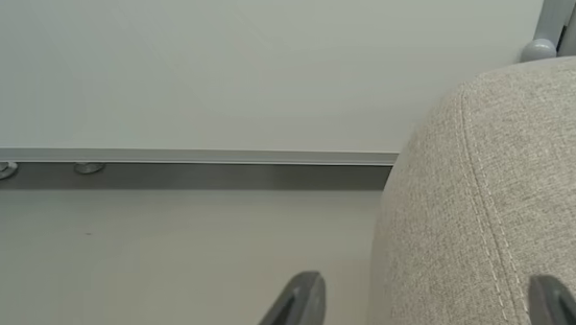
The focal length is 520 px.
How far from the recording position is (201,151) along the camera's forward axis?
2.225ft

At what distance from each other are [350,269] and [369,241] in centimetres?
5.3

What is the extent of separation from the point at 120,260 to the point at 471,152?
0.504 m

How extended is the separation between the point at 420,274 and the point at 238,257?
425mm

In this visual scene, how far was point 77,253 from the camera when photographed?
0.661 meters

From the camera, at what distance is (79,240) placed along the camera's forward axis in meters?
0.677

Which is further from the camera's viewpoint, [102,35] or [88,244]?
[88,244]

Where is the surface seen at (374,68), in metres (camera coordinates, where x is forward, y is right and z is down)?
(0.592, 0.098, -0.105)

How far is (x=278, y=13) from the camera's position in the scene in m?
0.566

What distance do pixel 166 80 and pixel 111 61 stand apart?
5.6 cm

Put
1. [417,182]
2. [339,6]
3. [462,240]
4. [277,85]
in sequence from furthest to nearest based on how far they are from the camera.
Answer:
1. [277,85]
2. [339,6]
3. [417,182]
4. [462,240]

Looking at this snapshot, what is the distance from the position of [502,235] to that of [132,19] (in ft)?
1.589

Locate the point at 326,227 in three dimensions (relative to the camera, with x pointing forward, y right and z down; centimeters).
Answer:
(66.6, 4.9, 8.4)

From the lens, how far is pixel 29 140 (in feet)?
2.254

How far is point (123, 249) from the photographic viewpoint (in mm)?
661

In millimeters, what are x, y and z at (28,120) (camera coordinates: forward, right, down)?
(668, -289, -43)

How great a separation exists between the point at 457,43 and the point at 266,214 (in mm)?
320

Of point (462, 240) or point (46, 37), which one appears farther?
point (46, 37)

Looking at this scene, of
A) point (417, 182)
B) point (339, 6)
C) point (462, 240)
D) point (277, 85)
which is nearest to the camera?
point (462, 240)

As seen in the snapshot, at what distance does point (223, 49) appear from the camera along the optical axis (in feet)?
1.955

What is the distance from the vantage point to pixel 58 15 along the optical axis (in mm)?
589

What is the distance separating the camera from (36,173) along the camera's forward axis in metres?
0.786
